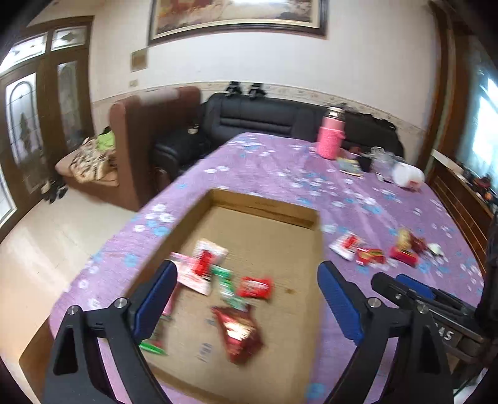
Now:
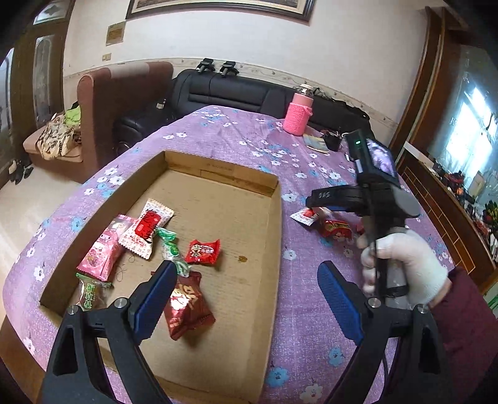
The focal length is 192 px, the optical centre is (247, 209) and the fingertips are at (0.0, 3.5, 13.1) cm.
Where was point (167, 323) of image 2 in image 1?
[226, 350]
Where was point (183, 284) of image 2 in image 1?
[239, 316]
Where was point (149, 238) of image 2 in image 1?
[207, 276]
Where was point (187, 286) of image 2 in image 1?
[242, 318]
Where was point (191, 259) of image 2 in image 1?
[246, 294]
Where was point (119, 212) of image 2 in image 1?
[171, 249]
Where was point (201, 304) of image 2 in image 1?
[254, 333]
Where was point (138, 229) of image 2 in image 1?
[197, 268]
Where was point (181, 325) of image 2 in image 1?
[240, 353]
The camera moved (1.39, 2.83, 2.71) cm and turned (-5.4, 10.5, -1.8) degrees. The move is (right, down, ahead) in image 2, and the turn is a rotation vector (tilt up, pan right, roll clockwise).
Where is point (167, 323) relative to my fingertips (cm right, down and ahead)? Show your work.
Match in image 1: (226, 350)
Lens distortion: too large to triangulate
Depth by eye ≈ 12.5 cm
Right of the camera ≈ -6.5 cm
Down from the camera ≈ 9.3 cm
From the fingertips = (right, down, depth) - fingertips = (-6.5, 9.3, 12.5) - (0.0, 3.5, 13.1) = (-6.5, 5.8, -0.6) cm
Would closing now pinch that exact spot? no
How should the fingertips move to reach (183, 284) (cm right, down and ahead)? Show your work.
Match in image 1: (239, 316)
Lens distortion: too large to triangulate
Depth by eye ≈ 15.1 cm
Right of the camera ≈ -5.6 cm
Down from the camera ≈ 6.6 cm
From the fingertips = (right, down, depth) - fingertips = (-5.6, 6.6, 15.1) - (0.0, 3.5, 13.1) = (-5.6, 3.1, 2.0) cm
Would closing now pinch that exact spot? no
